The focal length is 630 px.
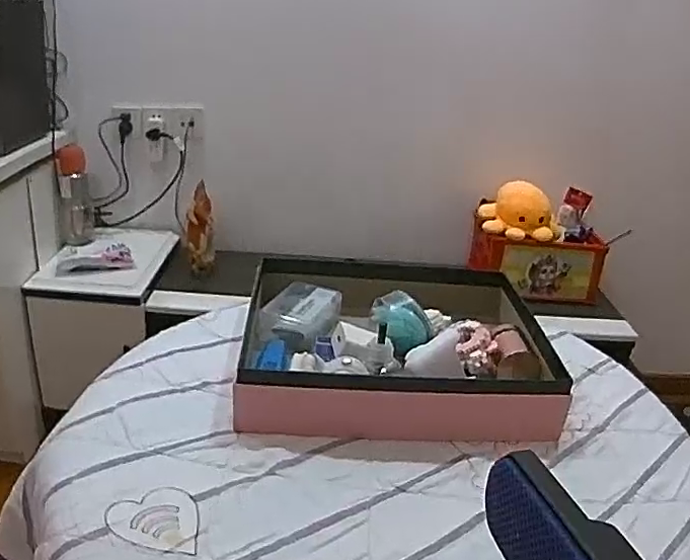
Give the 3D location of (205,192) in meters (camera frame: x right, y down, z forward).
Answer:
(-0.336, -0.212, 1.478)

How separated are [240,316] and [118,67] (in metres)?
1.123

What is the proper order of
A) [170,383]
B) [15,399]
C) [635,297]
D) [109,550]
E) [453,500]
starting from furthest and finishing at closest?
[635,297]
[15,399]
[170,383]
[453,500]
[109,550]

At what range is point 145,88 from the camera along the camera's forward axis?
1521mm

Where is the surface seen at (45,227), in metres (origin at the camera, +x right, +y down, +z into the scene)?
(-0.738, -0.133, 1.418)

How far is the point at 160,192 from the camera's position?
162.2 centimetres

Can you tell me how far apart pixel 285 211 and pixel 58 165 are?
24.07 inches

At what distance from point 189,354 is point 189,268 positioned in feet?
3.229

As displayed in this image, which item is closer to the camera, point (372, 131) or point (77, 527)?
point (77, 527)

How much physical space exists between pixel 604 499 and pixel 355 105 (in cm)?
129.0

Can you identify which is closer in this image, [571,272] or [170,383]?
[170,383]

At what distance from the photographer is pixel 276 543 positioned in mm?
382

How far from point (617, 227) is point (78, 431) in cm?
163.6

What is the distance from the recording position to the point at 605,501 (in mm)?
440

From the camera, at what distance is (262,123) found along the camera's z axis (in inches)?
61.92

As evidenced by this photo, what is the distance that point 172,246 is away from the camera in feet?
5.164

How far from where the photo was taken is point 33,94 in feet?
4.465

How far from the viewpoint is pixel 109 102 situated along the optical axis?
5.027ft

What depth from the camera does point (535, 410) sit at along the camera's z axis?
19.63 inches

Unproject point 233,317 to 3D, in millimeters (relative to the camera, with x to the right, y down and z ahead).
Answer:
(-120, 41, 669)

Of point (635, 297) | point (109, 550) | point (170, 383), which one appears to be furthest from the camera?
point (635, 297)

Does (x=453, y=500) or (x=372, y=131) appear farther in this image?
(x=372, y=131)

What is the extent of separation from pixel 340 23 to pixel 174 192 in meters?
0.630
